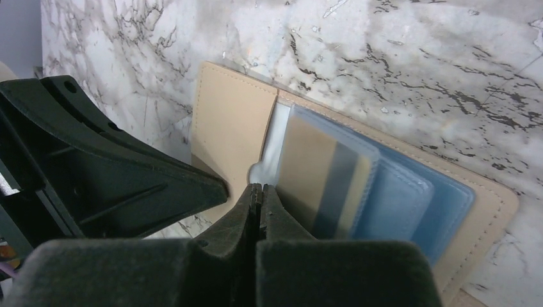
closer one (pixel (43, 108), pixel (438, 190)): Pixel (438, 190)
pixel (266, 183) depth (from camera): 14.3 cm
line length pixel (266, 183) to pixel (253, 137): 2.6 cm
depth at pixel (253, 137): 15.1 cm
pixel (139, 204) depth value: 16.3 cm
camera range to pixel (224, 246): 7.0 cm
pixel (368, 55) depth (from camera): 11.0 cm
